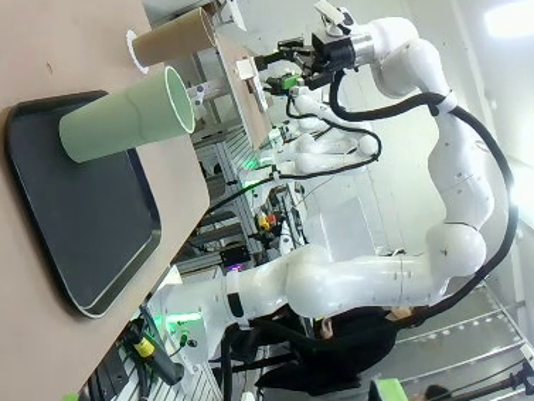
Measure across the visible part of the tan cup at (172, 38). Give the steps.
Physical span ≈ 7.2 cm
Endpoints: (167, 23), (179, 57)
Span in pixels = √((179 - 167)² + (57 - 23)²) = 36 px
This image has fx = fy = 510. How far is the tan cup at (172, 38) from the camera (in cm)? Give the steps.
Distance = focal length · physical span / span in pixels = 510 · 7.2 / 36 = 102.0 cm
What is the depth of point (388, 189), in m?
4.91
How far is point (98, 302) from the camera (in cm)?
60.6
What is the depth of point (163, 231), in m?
0.89
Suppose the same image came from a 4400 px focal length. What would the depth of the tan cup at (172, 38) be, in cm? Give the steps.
Distance = focal length · physical span / span in pixels = 4400 · 7.2 / 36 = 880.0 cm
